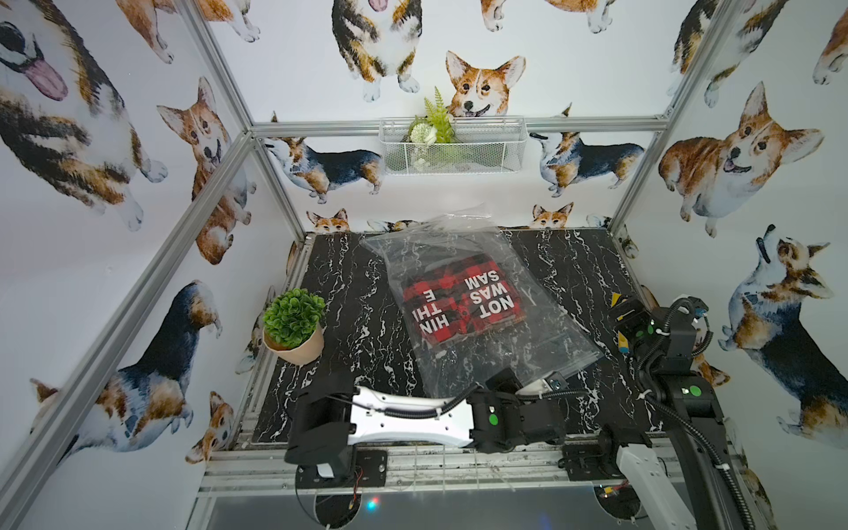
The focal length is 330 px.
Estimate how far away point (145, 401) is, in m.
0.600
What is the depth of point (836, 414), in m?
0.573
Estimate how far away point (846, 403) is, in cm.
56.1
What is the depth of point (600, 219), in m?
1.266
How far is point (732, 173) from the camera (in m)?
0.780
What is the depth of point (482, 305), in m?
0.930
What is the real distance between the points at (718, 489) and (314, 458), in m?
0.528
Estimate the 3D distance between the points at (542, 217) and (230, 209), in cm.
100.5
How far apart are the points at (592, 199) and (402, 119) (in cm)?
71.9
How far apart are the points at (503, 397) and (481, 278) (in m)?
0.471
